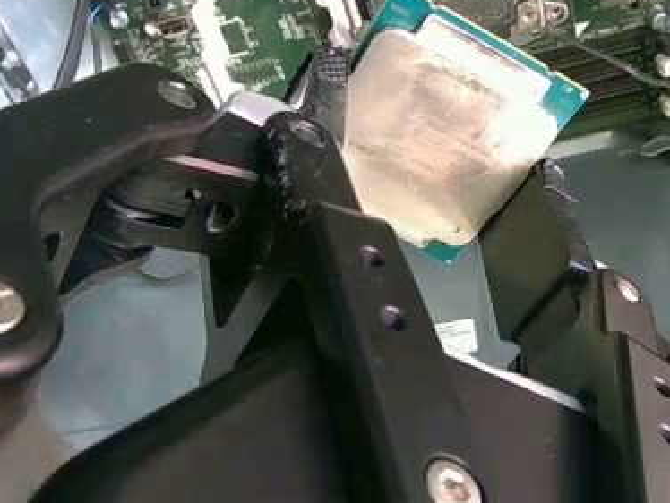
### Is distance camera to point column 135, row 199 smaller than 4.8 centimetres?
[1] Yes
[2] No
[2]

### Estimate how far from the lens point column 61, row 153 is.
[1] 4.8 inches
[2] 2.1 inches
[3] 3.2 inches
[3]

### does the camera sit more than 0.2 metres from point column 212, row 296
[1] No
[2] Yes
[1]

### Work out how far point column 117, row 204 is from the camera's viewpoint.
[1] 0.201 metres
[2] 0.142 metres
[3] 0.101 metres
[3]

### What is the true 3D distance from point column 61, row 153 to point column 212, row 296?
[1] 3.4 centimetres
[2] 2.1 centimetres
[1]

